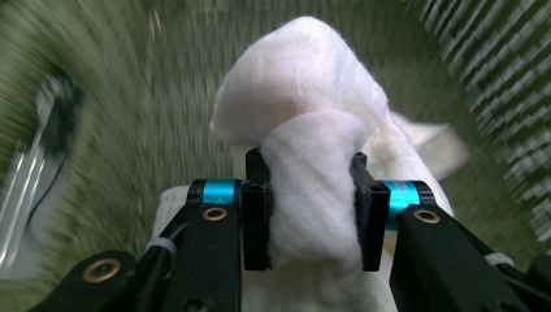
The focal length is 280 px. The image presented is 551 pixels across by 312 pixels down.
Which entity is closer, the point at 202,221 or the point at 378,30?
the point at 202,221

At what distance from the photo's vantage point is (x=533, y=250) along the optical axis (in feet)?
0.554

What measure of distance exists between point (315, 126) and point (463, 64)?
0.200 meters

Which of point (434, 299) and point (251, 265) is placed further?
point (251, 265)

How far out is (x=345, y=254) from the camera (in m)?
0.077

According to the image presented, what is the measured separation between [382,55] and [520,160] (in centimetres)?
12.1

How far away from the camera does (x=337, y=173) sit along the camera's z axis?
0.084m

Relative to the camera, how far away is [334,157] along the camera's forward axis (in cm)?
8.5

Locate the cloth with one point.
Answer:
[312,189]

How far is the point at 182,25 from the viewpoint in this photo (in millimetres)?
234

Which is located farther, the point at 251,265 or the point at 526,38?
the point at 526,38

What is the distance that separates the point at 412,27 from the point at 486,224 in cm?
16.8

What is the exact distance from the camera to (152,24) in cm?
23.4

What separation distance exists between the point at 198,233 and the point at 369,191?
0.046 m

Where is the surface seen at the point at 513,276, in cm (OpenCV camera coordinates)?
(5.1, 2.6, 6.0)

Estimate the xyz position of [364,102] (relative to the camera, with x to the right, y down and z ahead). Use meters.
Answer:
(0.035, -0.022, 0.113)

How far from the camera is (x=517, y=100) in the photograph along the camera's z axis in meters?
0.182

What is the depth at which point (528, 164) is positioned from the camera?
180 millimetres
